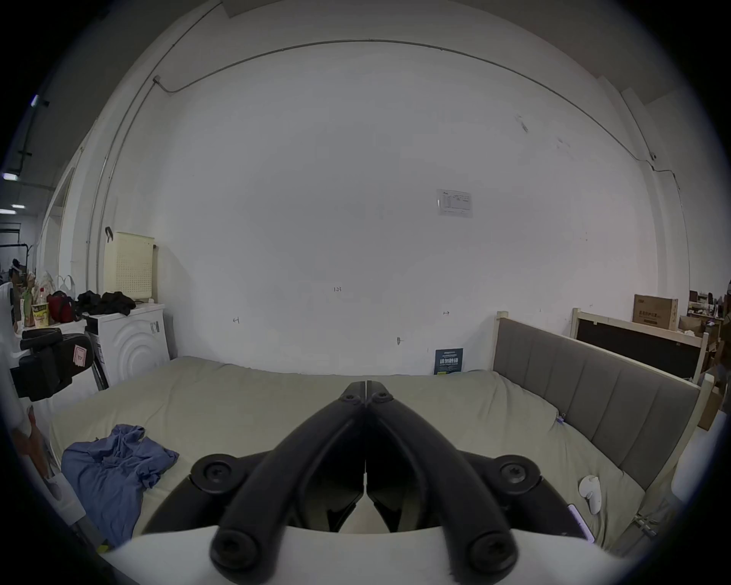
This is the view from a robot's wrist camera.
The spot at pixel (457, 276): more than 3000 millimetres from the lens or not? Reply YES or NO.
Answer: NO.
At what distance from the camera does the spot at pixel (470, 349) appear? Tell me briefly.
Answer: Its depth is about 1193 millimetres.
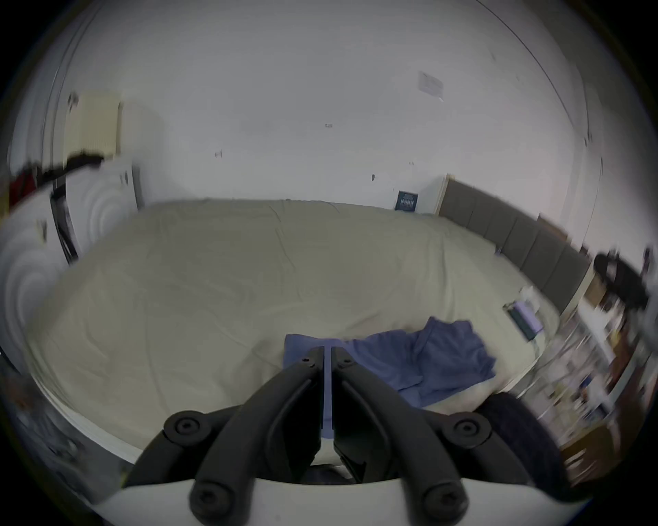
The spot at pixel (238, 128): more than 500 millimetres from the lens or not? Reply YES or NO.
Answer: YES.
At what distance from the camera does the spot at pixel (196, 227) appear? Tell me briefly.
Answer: Its depth is about 627 millimetres.
